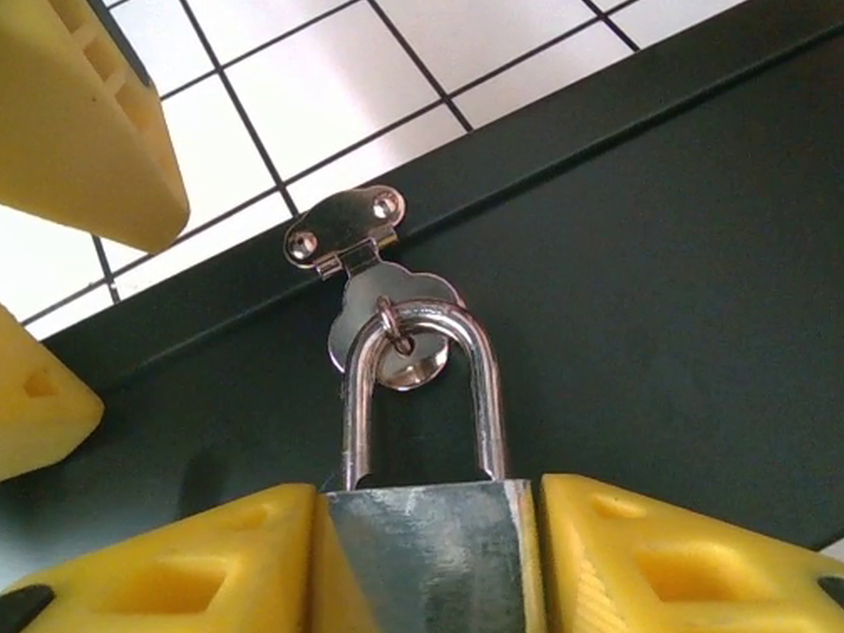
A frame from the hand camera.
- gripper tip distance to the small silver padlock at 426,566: 1.5 centimeters
